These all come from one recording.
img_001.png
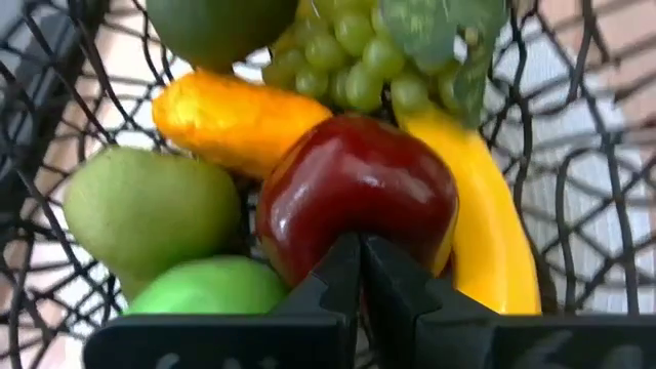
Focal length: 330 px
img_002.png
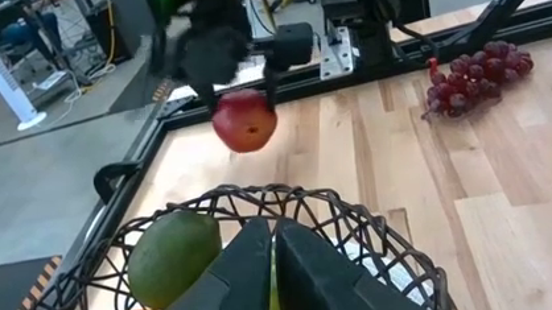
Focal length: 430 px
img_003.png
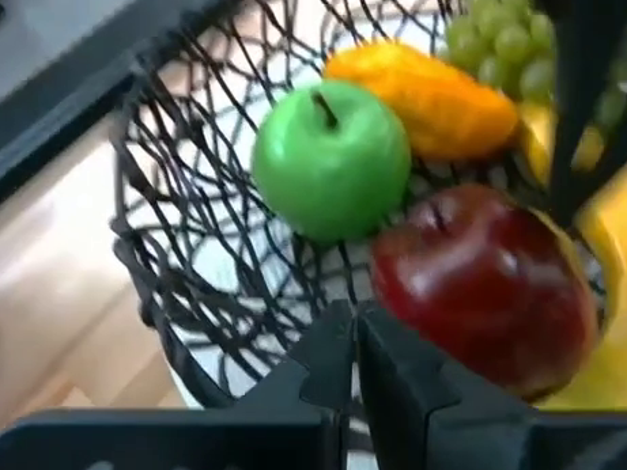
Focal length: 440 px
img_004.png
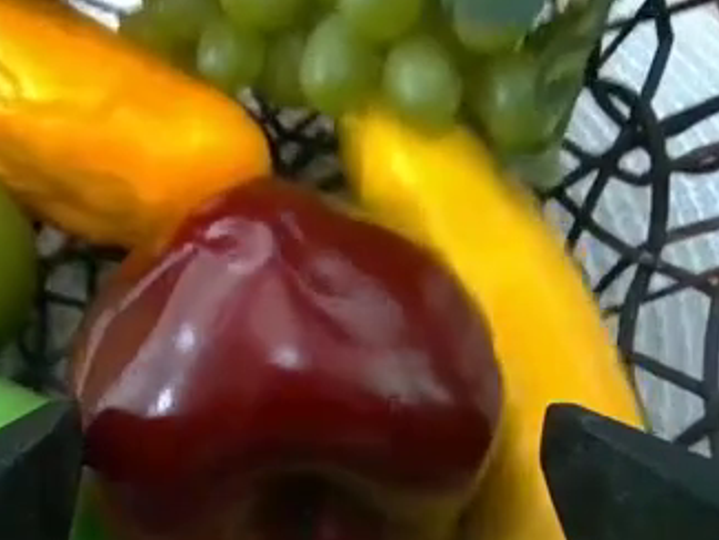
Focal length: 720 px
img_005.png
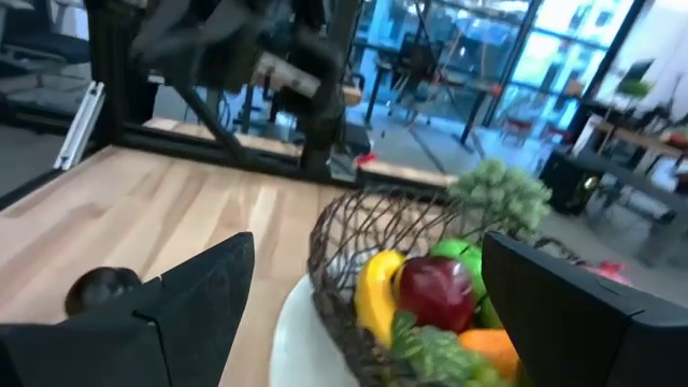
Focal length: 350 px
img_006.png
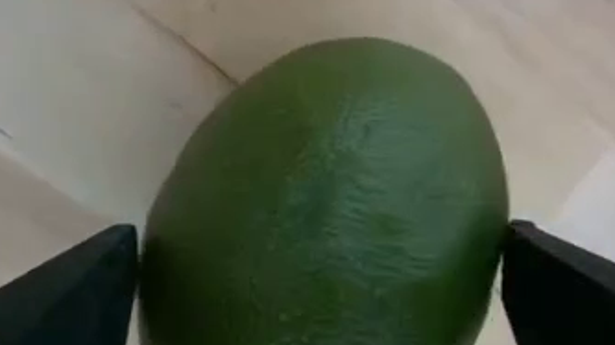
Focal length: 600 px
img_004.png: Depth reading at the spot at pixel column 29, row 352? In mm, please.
183 millimetres
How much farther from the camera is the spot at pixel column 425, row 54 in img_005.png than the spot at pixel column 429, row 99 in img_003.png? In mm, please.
3812 millimetres
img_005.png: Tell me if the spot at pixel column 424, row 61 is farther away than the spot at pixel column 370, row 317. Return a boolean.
true
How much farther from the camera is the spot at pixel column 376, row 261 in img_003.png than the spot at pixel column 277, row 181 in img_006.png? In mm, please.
61 millimetres
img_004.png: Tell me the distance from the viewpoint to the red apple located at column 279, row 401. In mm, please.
97 millimetres
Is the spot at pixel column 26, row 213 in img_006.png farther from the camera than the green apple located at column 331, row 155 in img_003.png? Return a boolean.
false
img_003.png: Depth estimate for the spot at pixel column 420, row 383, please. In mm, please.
65 millimetres
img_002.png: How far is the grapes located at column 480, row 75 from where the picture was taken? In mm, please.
523 millimetres
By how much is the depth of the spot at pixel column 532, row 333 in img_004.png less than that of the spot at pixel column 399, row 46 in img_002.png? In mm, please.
529 millimetres
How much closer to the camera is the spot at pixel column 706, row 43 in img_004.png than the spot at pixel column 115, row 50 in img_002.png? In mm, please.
4045 millimetres
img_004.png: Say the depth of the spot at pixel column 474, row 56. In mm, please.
154 millimetres
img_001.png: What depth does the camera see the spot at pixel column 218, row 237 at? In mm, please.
148 millimetres
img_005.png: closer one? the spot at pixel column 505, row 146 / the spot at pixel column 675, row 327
the spot at pixel column 675, row 327
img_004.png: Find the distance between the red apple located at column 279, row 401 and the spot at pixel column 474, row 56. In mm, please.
91 millimetres
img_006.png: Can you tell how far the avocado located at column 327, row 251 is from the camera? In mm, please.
97 millimetres
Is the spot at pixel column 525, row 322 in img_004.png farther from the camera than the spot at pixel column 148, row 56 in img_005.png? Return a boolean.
false
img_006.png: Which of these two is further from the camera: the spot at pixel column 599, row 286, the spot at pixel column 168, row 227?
the spot at pixel column 168, row 227
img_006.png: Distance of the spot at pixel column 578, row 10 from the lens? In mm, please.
147 millimetres
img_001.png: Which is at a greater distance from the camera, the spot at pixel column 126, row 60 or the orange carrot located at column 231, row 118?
the spot at pixel column 126, row 60
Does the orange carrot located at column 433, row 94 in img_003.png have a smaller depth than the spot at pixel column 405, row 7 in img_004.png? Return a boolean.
false
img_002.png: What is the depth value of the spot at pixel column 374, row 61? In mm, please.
646 millimetres
